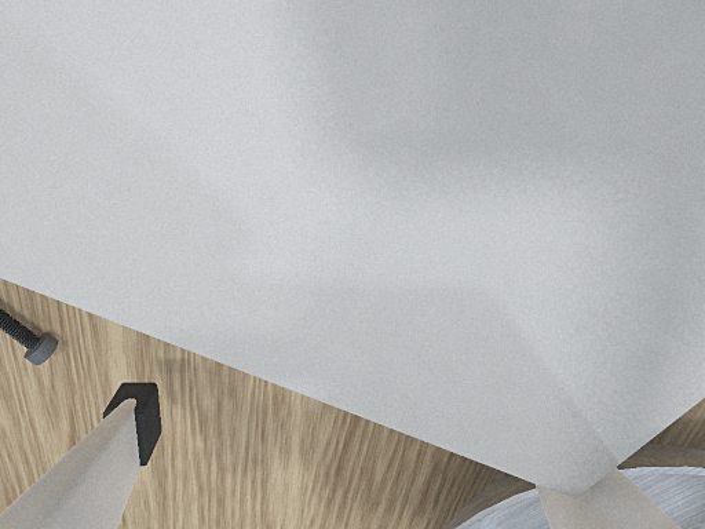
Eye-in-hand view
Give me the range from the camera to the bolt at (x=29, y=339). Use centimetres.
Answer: Somewhere near 19 cm.
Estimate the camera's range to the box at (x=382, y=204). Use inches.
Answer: About 4 in.
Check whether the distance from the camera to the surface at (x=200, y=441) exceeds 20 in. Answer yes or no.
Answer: No.
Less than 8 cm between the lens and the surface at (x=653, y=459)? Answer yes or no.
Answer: No.
